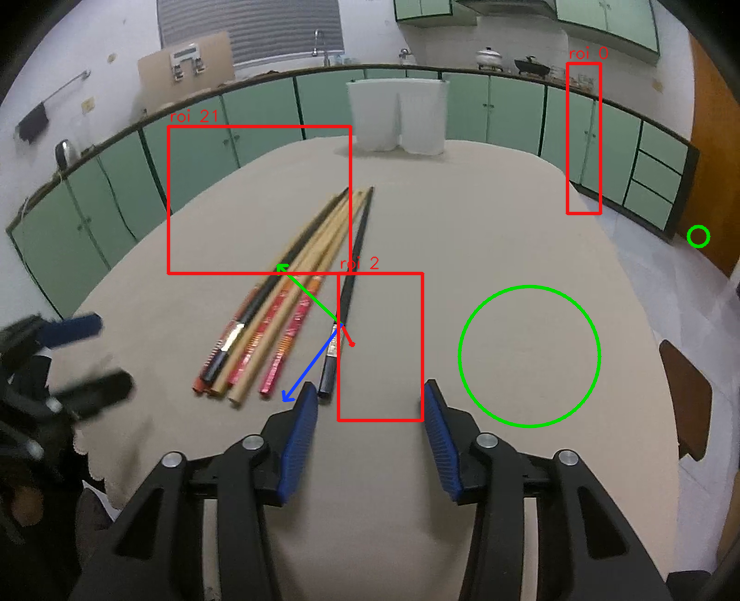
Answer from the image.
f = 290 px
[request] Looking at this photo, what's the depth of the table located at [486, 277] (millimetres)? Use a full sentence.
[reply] The estimated depth of the table located at [486, 277] from the camera is 181 mm.
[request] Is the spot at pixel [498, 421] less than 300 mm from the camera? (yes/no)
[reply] Yes.
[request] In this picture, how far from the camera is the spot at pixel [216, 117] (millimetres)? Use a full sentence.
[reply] From the viewpoint of this photo, the spot at pixel [216, 117] is 1011 mm away.
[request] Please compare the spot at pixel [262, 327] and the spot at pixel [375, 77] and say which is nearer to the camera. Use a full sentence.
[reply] Of the spot at pixel [262, 327] and the spot at pixel [375, 77], the lower depth value goes to the spot at pixel [262, 327].
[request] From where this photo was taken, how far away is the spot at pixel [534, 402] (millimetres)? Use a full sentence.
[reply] The depth at the spot at pixel [534, 402] is 117 mm.
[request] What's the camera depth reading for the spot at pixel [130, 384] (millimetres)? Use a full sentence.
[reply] The spot at pixel [130, 384] is at a depth of 111 mm.
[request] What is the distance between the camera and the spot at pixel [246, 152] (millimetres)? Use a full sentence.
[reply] The distance between the camera and the spot at pixel [246, 152] comes out to 1243 mm.
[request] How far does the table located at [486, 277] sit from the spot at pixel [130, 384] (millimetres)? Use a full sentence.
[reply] The direct distance between the spot at pixel [130, 384] and the table located at [486, 277] works out to 231 mm.
